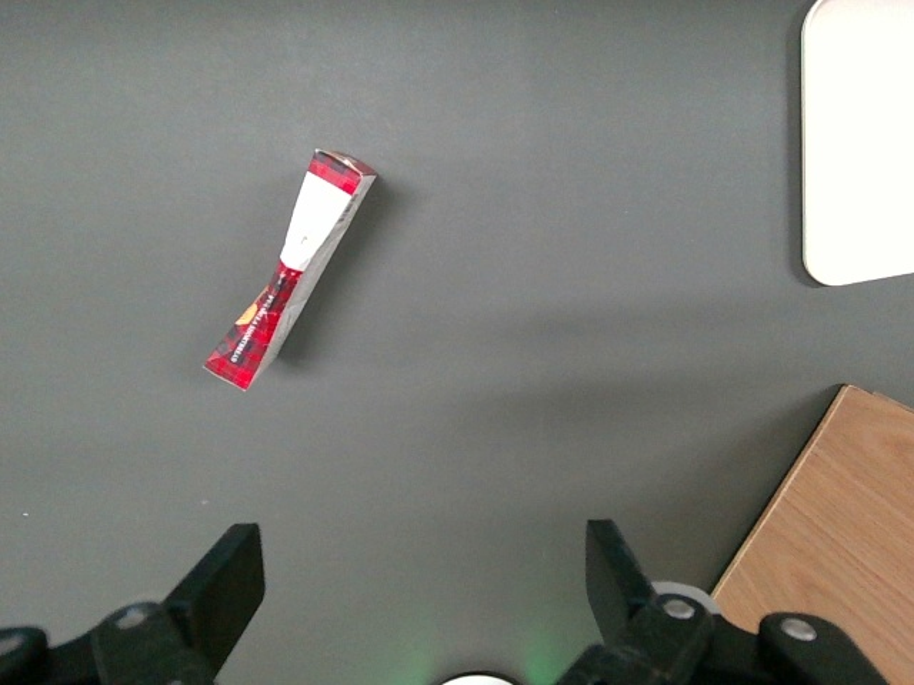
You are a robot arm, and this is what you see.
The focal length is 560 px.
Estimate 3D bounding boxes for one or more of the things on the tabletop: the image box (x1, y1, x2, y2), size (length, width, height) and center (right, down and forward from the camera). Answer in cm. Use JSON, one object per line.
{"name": "red plaid snack packet", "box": [204, 150, 377, 390], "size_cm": [21.1, 4.7, 11.4], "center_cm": [-13.8, -6.7, 49.5]}

